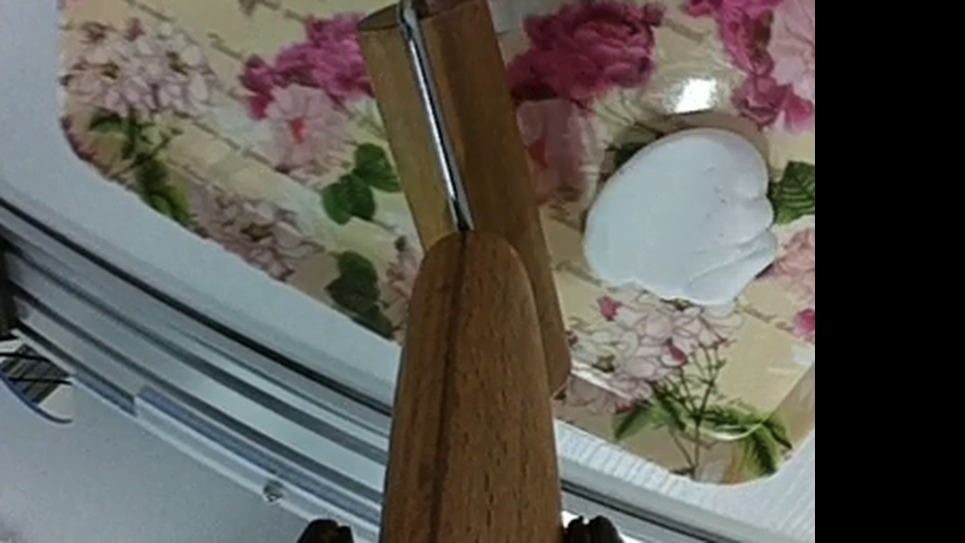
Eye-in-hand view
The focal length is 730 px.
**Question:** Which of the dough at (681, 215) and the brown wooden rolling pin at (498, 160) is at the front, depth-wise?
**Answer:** The brown wooden rolling pin.

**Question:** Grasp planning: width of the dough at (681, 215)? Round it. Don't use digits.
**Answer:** Five centimetres.

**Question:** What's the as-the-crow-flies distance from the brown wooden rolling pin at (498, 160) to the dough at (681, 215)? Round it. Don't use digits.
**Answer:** Seven centimetres.

